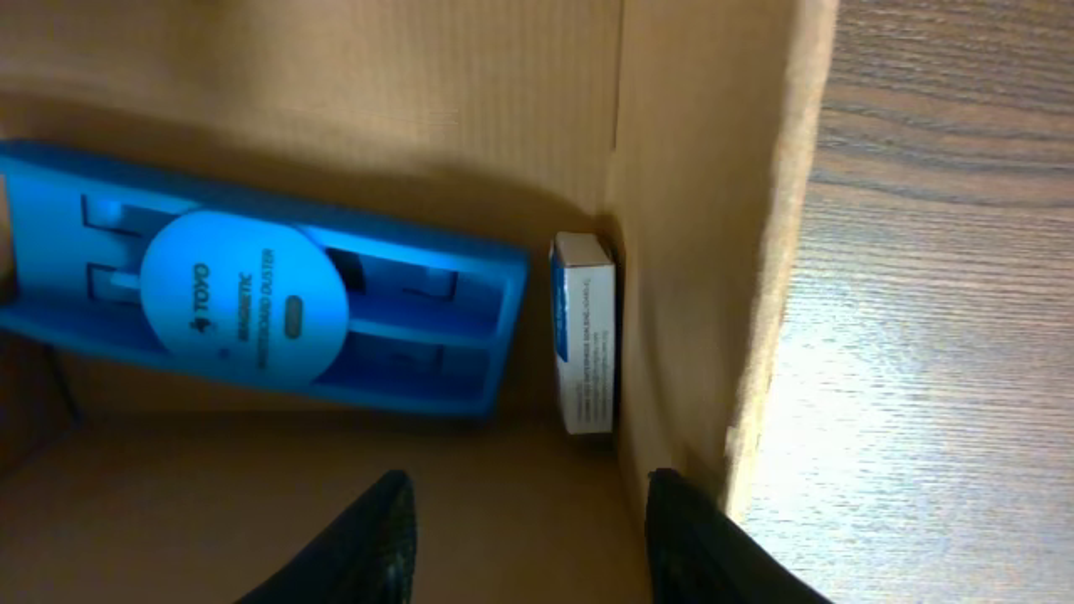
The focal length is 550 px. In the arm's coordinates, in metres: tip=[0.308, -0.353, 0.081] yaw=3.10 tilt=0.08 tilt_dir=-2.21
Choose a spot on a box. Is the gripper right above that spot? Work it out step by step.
Box: pixel (583, 267)
Where the gripper would land: (523, 323)
Error right in the image: about 0.015 m
Error up in the image: about 0.023 m
Image right, in the arm's axes = (cos(yaw), sin(yaw)) = (cos(3.10), sin(3.10)) = (-0.999, 0.042)
Image up, in the arm's axes = (-sin(yaw), cos(yaw)) = (-0.042, -0.999)
Move = error right * image right + error up * image up = 0.015 * (-0.999, 0.042) + 0.023 * (-0.042, -0.999) = (-0.016, -0.022) m
New position = tip + move = (0.308, -0.353) + (-0.016, -0.022) = (0.292, -0.375) m
Length of the move = sqrt((-0.016)^2 + (-0.022)^2) = 0.027 m
Lined up (within 0.02 m)? 0.027 >= 0.02, so no
